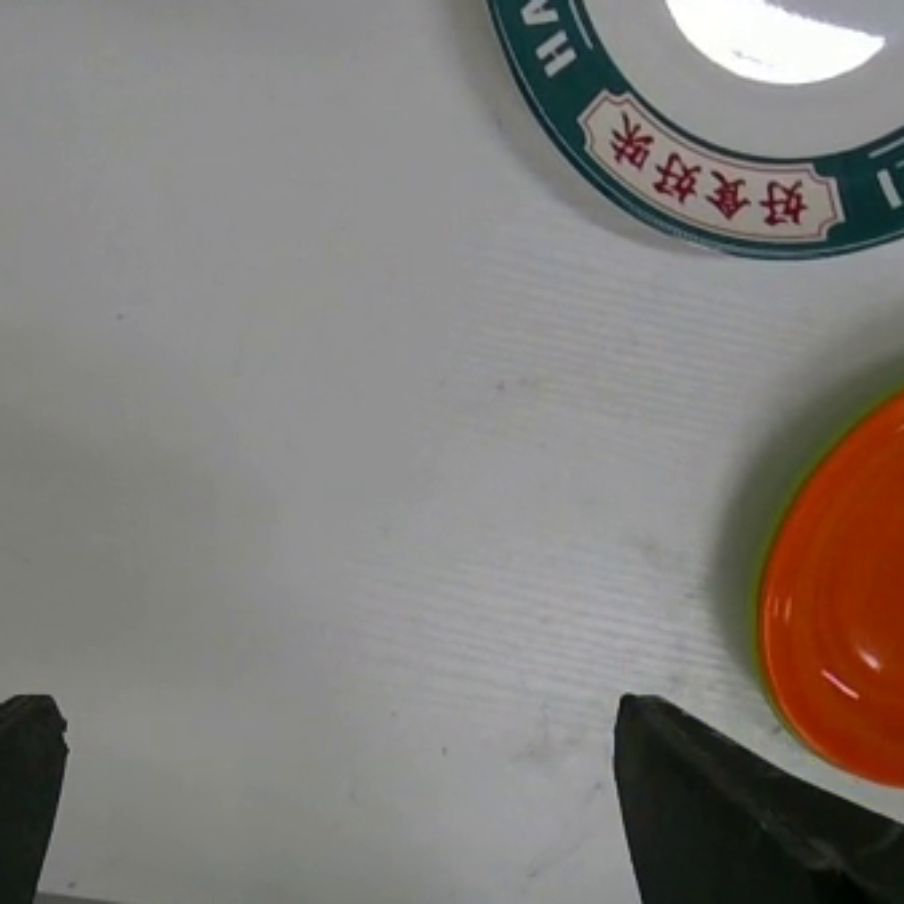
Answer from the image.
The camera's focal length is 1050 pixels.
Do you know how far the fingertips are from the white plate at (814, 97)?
9.1 inches
